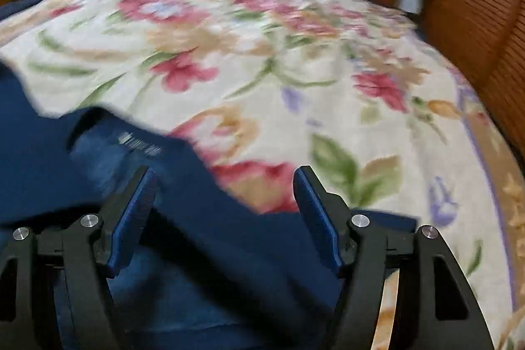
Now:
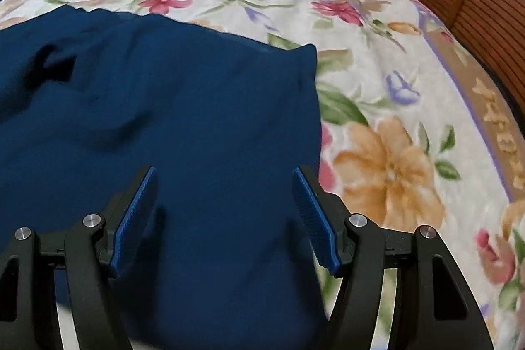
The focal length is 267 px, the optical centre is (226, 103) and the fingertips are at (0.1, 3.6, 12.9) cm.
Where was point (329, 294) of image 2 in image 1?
out of view
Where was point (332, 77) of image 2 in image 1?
[383, 206]
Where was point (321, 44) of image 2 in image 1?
[369, 149]
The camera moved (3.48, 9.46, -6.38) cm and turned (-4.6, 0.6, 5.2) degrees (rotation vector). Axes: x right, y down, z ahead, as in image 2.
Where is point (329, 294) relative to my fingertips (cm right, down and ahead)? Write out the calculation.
Match in image 1: out of view, so can't triangulate
Estimated depth ≈ 11.2 cm
Right of the camera ≈ 5.8 cm
Down from the camera ≈ 10.7 cm
Offset = (right, down, depth) - fingertips = (5.8, 10.7, 11.2) - (0.1, 3.6, 12.9) = (5.7, 7.1, -1.7) cm
Would the fingertips close on that exact spot? no
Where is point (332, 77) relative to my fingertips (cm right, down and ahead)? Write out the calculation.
Match in image 1: (383, 206)
Lens distortion: too large to triangulate
Estimated depth ≈ 27.1 cm
Right of the camera ≈ 11.4 cm
Down from the camera ≈ -2.8 cm
Offset = (right, down, depth) - fingertips = (11.4, -2.8, 27.1) - (0.1, 3.6, 12.9) = (11.3, -6.4, 14.2) cm
Would the fingertips close on that exact spot? no
